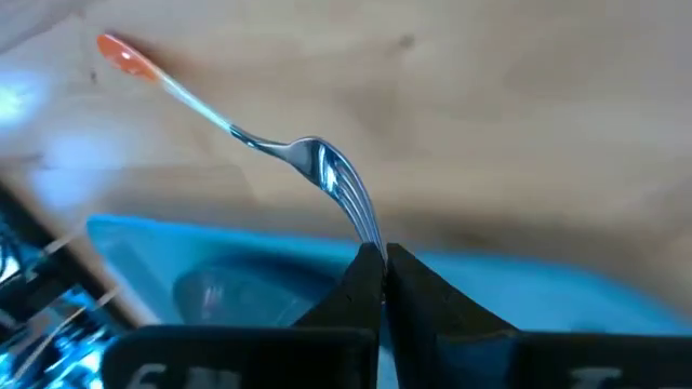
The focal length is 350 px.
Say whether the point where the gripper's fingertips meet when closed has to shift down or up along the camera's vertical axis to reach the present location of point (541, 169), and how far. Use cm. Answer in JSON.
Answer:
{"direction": "up", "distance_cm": 2.9}

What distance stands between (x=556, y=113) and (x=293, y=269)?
0.147 metres

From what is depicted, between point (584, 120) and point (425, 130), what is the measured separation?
0.164ft

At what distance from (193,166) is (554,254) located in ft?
0.647

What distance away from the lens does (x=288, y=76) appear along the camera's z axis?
0.144 metres

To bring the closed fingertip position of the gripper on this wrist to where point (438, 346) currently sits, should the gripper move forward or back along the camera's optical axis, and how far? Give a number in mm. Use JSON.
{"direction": "back", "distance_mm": 53}

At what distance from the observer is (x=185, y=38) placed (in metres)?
0.157

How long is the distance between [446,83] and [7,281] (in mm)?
602

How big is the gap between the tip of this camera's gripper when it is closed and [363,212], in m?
0.019

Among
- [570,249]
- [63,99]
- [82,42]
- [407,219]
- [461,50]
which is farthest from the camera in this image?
[63,99]

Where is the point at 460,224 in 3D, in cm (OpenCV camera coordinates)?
(4.7, 1.1, 14.9)

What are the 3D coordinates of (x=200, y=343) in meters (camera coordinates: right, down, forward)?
(-0.015, 0.015, 0.035)

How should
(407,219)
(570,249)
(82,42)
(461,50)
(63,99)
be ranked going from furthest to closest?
(63,99)
(82,42)
(407,219)
(570,249)
(461,50)

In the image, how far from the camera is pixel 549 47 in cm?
9.9

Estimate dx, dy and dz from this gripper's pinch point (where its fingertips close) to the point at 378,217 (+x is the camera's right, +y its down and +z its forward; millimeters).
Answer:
(4, -10, 58)

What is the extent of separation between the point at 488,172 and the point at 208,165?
0.512 feet

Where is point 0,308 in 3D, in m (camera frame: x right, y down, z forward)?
(-0.446, 0.141, 0.444)

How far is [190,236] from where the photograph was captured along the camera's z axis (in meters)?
0.227

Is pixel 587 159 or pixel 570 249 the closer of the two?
pixel 587 159

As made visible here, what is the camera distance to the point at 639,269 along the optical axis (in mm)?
125

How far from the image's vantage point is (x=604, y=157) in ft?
0.357

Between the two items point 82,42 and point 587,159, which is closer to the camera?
point 587,159

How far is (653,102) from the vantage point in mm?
95

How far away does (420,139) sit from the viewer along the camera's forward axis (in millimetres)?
134

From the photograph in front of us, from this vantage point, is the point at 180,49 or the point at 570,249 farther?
the point at 180,49

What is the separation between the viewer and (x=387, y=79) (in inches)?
4.96

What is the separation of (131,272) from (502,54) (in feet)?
1.156
